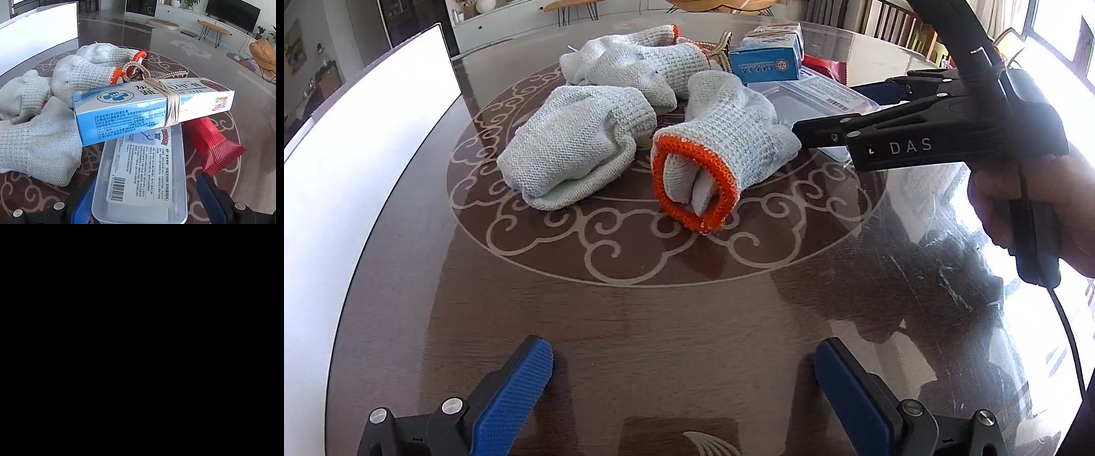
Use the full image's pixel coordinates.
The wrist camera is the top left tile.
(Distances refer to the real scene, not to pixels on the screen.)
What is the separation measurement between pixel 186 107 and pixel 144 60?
0.228 m

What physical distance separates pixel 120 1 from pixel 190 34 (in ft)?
7.710

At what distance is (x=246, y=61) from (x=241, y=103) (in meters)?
2.249

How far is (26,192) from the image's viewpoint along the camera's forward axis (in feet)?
0.350

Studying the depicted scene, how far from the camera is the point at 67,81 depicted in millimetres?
169

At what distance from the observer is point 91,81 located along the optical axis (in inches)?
6.71

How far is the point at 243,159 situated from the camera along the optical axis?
150mm

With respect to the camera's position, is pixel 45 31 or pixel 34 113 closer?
pixel 34 113

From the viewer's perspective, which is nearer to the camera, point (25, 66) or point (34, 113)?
point (34, 113)

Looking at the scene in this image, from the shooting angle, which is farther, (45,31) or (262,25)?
(262,25)

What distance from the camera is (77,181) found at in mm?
123

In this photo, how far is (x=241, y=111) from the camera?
0.218 meters

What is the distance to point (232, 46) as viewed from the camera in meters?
2.141

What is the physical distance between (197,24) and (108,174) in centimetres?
295.7

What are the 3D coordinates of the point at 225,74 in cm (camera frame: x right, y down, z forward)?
(20.4, -9.7, 32.6)

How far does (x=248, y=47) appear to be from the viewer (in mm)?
1978

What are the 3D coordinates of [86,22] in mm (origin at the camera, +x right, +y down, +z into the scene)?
(-213, -376, 551)
